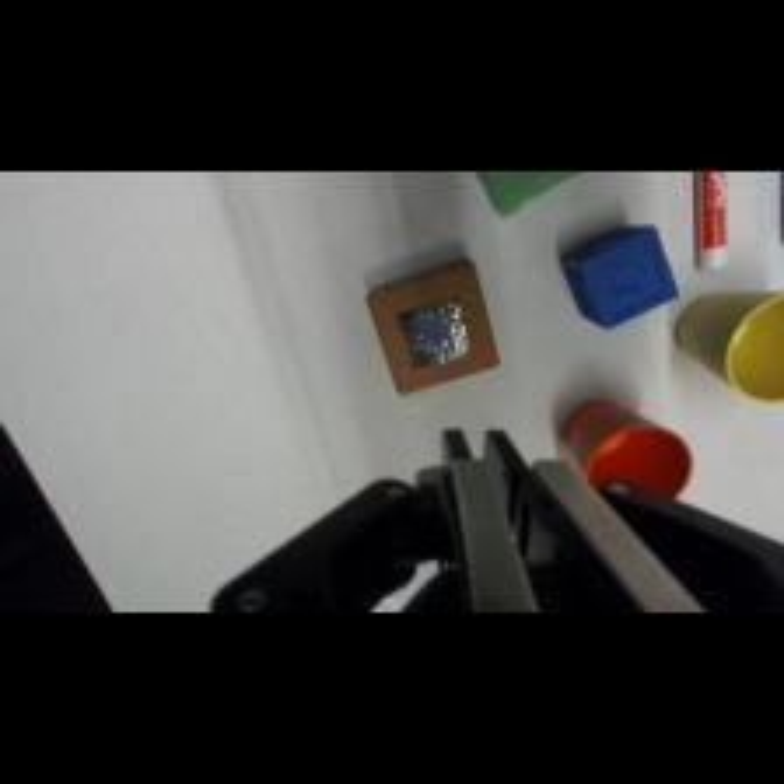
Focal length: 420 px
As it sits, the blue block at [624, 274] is 49 millimeters tall.
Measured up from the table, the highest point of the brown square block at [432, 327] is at 38 millimeters.
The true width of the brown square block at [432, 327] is 88 millimeters.
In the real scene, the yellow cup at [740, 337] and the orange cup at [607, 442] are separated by 169 millimeters, point to point.
